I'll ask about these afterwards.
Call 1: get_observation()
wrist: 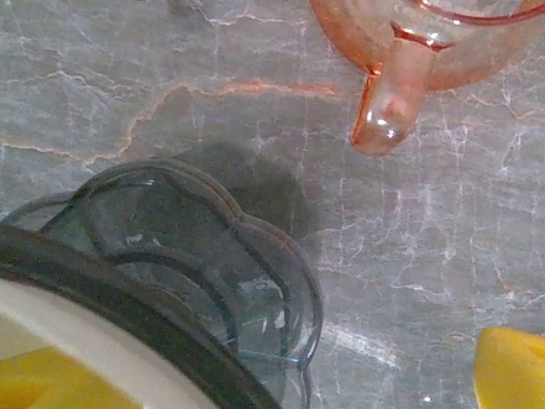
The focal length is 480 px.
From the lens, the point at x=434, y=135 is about 21 centimeters away.
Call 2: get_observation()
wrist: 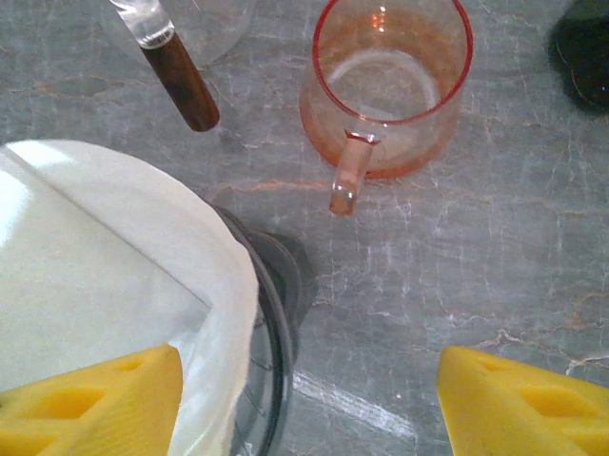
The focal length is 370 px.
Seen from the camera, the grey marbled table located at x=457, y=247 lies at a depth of 25 centimeters.
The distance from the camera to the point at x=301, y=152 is 26 centimeters.
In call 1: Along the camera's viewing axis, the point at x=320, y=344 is 24 centimeters out.
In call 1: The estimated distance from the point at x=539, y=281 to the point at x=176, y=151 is 18 centimeters.
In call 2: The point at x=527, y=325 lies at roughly 24 centimeters from the camera.
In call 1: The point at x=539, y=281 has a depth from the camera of 22 centimeters.
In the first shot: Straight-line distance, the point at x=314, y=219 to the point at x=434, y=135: 7 centimeters.
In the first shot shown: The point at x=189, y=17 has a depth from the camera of 21 centimeters.
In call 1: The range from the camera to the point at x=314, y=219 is 22 centimeters.
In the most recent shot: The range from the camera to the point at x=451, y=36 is 18 centimeters.
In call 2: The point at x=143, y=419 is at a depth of 7 centimeters.
